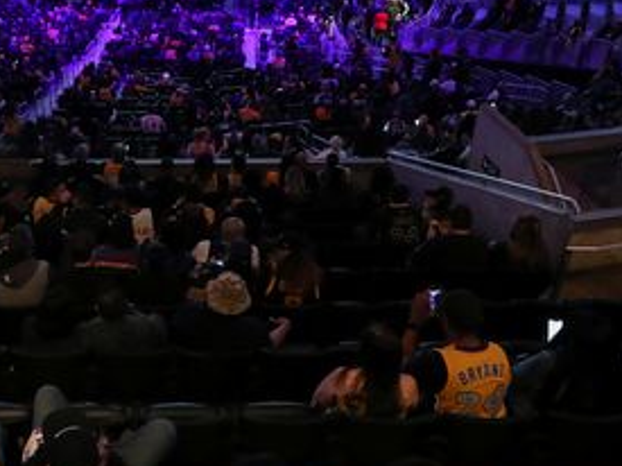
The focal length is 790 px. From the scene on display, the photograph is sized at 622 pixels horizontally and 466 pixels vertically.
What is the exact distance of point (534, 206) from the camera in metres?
7.80

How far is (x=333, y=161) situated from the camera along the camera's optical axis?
8410mm

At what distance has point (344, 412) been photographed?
4.50 metres

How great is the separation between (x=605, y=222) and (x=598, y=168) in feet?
10.9

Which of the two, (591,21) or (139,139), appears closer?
(139,139)

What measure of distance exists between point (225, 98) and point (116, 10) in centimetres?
1076

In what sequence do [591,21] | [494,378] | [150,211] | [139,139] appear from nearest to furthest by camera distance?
1. [494,378]
2. [150,211]
3. [139,139]
4. [591,21]

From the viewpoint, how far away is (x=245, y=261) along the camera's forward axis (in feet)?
19.9

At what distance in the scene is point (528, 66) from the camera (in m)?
19.0

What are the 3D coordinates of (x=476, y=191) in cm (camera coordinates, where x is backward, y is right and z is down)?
(-882, 162, -46)

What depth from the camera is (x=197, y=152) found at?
30.3 feet

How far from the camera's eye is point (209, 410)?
14.8 ft

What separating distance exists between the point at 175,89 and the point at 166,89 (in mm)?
242

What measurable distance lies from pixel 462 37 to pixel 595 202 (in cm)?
1133

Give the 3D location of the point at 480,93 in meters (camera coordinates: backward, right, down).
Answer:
(-16.11, 3.09, -2.71)

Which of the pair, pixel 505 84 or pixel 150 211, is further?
pixel 505 84

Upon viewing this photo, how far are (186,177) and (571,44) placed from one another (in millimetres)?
12181

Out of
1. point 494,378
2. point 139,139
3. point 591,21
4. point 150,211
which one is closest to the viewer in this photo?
point 494,378

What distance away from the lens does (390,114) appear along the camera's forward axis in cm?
1419

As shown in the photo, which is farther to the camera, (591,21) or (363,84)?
(591,21)

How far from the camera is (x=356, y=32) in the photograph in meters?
23.3

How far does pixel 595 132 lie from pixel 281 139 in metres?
4.18

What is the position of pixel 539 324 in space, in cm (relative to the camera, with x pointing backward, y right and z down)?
(-631, 155, 63)
